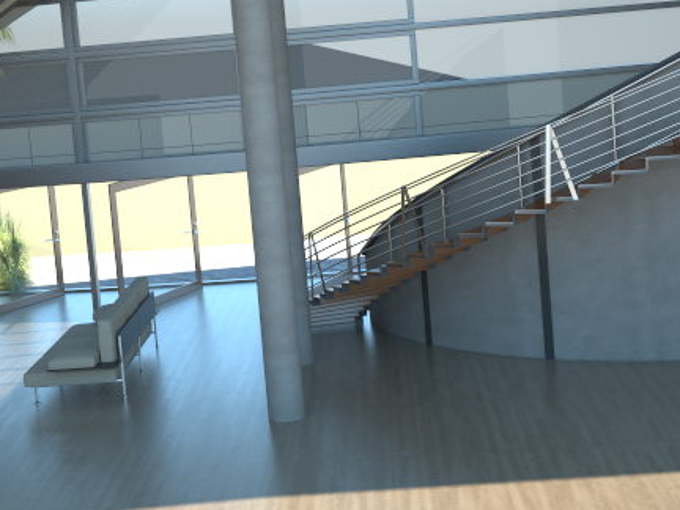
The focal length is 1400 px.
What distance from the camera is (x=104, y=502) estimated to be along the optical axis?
1232cm

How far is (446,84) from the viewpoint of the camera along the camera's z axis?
793 inches

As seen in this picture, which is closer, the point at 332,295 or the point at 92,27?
the point at 332,295

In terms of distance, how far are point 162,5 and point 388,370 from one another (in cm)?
699

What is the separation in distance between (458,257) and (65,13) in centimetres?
736

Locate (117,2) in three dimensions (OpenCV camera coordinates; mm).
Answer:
(-3249, -3681, 20049)

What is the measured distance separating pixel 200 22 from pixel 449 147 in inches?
158

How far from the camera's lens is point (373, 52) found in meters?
20.1

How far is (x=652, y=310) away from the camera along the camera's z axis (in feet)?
51.0

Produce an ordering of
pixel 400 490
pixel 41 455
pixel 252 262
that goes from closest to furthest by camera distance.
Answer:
1. pixel 400 490
2. pixel 41 455
3. pixel 252 262

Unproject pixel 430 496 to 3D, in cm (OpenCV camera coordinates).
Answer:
(75, 200, 1187)

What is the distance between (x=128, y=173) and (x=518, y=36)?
6010mm

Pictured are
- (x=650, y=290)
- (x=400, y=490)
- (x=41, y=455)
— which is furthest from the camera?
(x=650, y=290)

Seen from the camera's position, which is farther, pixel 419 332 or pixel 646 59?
pixel 646 59

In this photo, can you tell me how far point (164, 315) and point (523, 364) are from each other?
6318 millimetres

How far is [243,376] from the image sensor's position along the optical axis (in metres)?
16.4

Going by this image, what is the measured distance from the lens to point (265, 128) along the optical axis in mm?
13891

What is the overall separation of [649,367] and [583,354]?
791 millimetres

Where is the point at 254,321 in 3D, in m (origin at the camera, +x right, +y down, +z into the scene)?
(-1.19, 0.92, 19.36)

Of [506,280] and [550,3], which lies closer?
[506,280]

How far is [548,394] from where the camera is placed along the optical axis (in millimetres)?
14673

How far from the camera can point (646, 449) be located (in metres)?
12.7

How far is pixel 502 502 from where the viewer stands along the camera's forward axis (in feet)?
38.1
